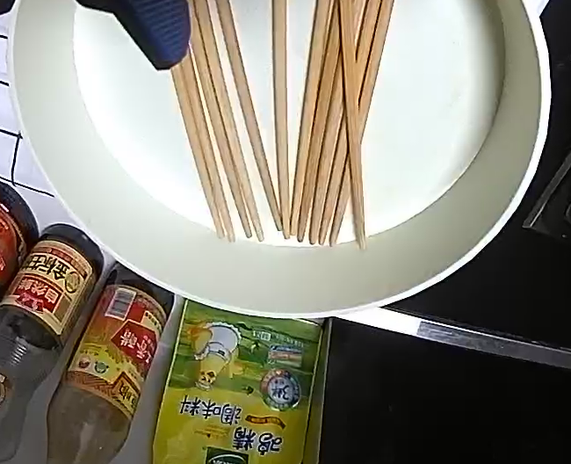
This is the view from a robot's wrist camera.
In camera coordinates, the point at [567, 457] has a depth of 39.2 cm.
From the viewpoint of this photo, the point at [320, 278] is 35.9 cm away.
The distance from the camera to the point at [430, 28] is 26.4 cm.
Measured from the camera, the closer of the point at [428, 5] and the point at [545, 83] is the point at [545, 83].
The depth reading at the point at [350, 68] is 28.2 cm.
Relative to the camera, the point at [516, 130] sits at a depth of 26.2 cm.
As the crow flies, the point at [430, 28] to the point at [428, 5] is 1.3 cm.
